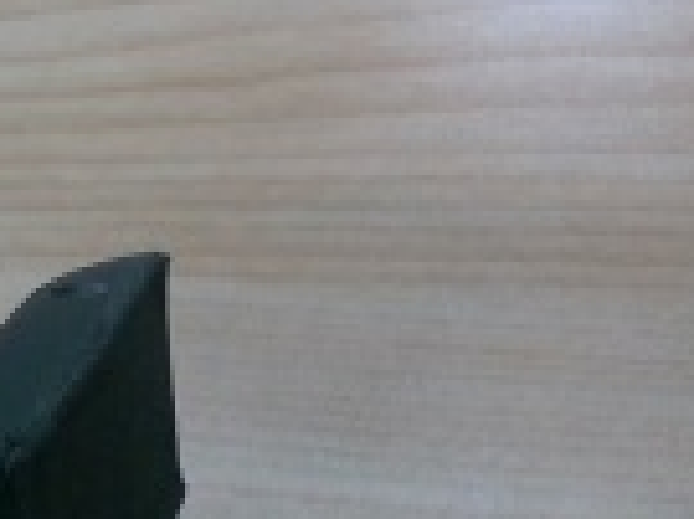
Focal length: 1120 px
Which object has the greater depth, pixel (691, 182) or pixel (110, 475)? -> Pixel (691, 182).
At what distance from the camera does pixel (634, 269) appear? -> 13.5cm.
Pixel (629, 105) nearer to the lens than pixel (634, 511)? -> No.
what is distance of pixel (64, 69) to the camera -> 16.1cm.
